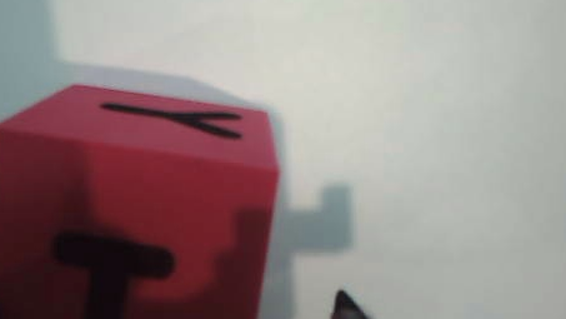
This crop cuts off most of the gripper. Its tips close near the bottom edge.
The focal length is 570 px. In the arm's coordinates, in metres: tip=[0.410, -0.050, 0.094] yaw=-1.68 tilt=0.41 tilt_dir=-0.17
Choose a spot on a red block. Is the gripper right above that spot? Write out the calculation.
Red block: at (133, 173)
Going straight down, the gripper lands at: (159, 309)
Offset right in the image: about -0.004 m
Offset up in the image: about 0.023 m
Image right, in the arm's axes = (cos(yaw), sin(yaw)) = (cos(-1.68), sin(-1.68)) = (-0.109, -0.994)
Image up, in the arm's axes = (-sin(yaw), cos(yaw)) = (0.994, -0.109)
Move = offset right * image right + offset up * image up = -0.004 * (-0.109, -0.994) + 0.023 * (0.994, -0.109) = (0.023, 0.001) m
Goal = tip + move = (0.410, -0.050) + (0.023, 0.001) = (0.433, -0.049) m
Distance to move = sqrt(0.023^2 + 0.001^2) = 0.023 m
Lined up (within 0.02 m)? 0.023 >= 0.02, so no
